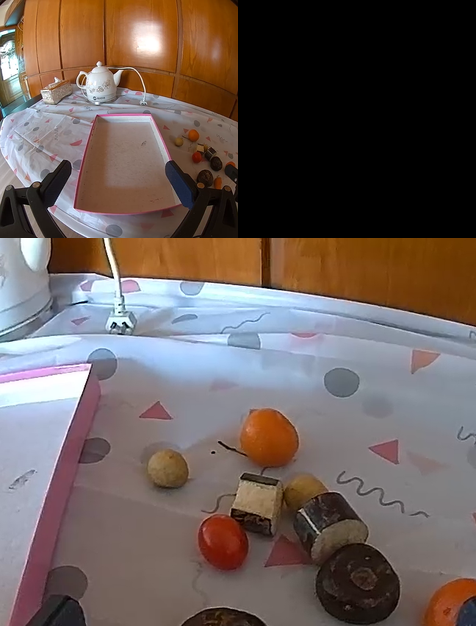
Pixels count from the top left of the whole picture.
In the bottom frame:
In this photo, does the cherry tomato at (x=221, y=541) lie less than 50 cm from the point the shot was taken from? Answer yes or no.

Yes

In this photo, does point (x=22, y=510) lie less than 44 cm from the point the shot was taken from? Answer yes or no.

Yes

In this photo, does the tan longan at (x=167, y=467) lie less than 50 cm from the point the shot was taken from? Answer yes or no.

Yes

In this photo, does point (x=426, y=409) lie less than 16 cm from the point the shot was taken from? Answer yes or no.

No

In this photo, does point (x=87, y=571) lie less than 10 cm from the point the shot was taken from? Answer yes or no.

No

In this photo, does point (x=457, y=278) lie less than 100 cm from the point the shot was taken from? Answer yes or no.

Yes

